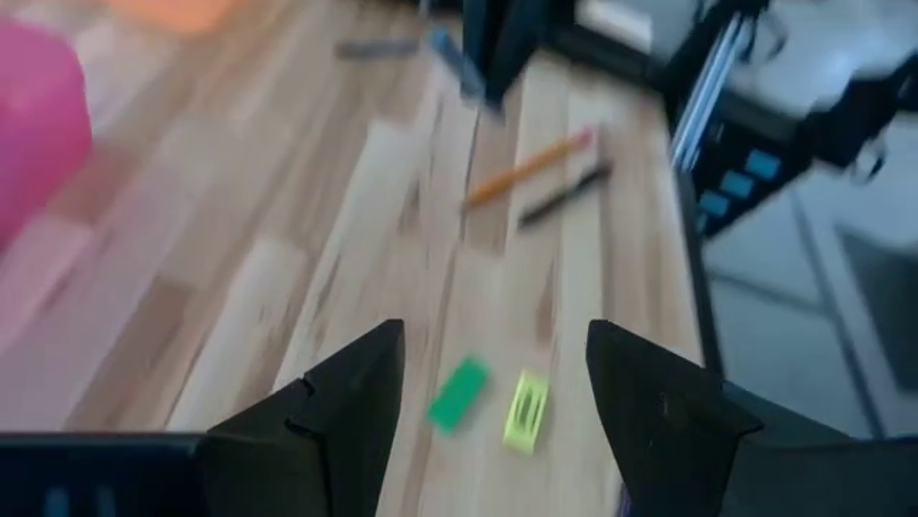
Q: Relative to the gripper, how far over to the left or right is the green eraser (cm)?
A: 1.3 cm to the left
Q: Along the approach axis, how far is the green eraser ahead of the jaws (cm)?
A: 15.8 cm
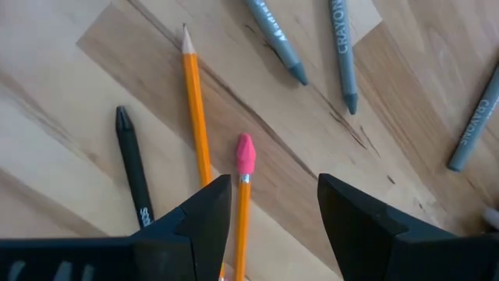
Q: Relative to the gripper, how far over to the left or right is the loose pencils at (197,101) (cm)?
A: 4.2 cm to the left
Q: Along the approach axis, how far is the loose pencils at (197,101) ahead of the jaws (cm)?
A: 4.4 cm
